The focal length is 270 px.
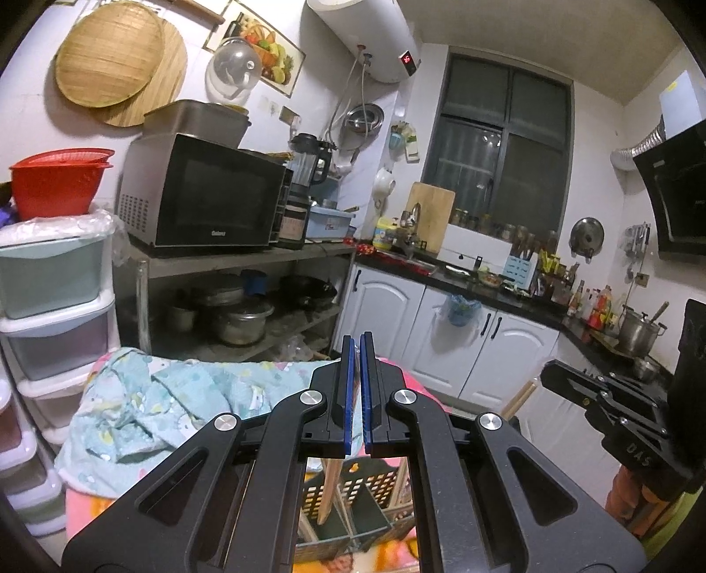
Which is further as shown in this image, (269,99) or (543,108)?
(543,108)

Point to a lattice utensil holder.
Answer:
[357, 498]

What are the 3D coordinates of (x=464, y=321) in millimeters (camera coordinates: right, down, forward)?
(551, 200, 1254)

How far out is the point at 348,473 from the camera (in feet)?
0.82

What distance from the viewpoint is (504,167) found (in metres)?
1.73

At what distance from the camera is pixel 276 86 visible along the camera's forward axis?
3.329ft

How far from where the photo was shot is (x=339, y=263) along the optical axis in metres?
1.56

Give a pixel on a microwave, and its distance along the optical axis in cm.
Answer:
[207,194], 56.5 cm

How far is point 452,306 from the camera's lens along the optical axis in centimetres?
126.1

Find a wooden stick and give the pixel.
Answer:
[331, 485]

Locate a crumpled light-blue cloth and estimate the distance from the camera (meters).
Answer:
(145,397), 0.341 meters

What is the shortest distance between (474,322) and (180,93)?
1.66 metres

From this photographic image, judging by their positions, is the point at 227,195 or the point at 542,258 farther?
the point at 542,258

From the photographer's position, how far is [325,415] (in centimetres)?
7.3

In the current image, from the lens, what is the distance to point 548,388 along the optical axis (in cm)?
13.5

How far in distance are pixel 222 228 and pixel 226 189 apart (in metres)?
0.10

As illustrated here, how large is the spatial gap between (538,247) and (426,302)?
3.335 ft

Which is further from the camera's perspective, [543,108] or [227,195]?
[543,108]

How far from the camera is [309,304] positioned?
1357 millimetres

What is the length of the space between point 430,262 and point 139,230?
1.73 m

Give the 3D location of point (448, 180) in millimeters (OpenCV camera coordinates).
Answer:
(754, -790, 1946)
